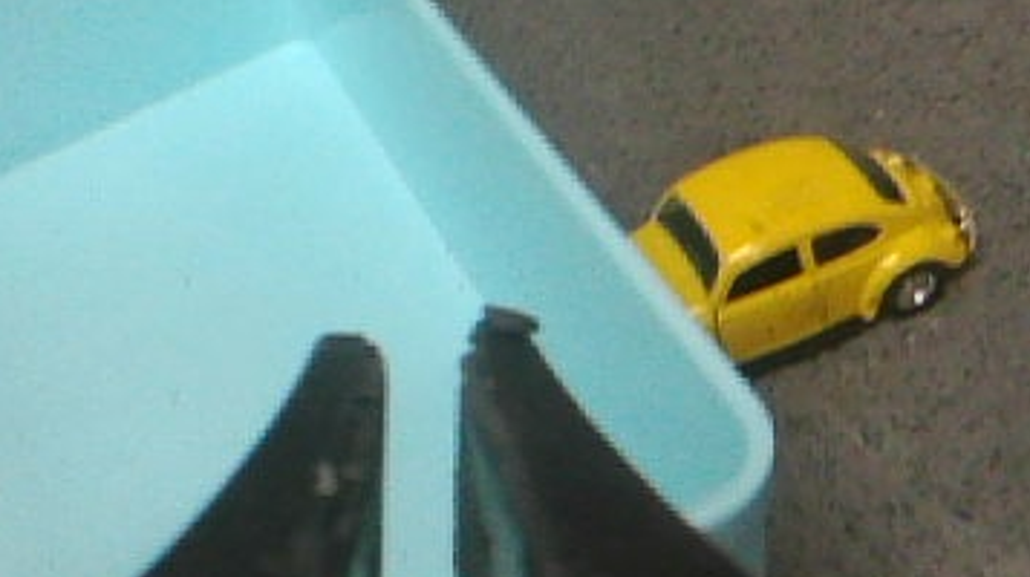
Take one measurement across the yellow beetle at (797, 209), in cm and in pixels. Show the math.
Physical size ≈ 4.9 cm
Edge pixels: (777, 139), (831, 324)
Size in pixels = √((831 - 777)² + (324 - 139)²) = 193 px
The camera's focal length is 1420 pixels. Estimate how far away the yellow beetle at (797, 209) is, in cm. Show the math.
Depth = focal length × physical size / size in pixels = 1420 × 4.9 / 193 = 36.1 cm
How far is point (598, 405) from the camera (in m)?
0.31
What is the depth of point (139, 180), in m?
0.47
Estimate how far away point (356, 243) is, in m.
0.43
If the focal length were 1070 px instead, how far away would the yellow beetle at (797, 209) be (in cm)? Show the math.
Depth = focal length × physical size / size in pixels = 1070 × 4.9 / 193 = 27.2 cm
